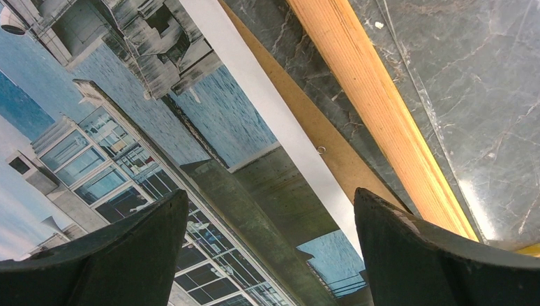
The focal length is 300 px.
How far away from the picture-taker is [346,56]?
11.9 centimetres

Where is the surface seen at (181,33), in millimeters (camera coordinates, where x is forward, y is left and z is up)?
(134, 39, 52)

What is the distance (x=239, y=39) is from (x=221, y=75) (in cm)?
1.8

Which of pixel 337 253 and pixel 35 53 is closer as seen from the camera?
pixel 35 53

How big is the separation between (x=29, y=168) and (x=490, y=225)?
27.1 cm

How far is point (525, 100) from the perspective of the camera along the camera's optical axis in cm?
14.0

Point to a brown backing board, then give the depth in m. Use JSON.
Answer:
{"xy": [328, 160], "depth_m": 0.158}

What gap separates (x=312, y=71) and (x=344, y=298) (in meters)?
0.156

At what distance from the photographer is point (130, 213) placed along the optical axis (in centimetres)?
18.5

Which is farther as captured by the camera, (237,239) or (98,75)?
(237,239)

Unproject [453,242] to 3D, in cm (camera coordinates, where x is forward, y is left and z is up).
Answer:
(8.0, -5.0, -2.4)

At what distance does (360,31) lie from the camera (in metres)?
0.120

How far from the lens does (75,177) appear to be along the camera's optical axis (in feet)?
0.575

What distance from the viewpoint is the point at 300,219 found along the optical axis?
177 millimetres

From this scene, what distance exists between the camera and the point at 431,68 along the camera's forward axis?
5.38 inches

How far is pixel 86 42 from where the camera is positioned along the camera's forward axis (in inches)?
5.45

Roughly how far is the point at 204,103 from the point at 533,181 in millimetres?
178
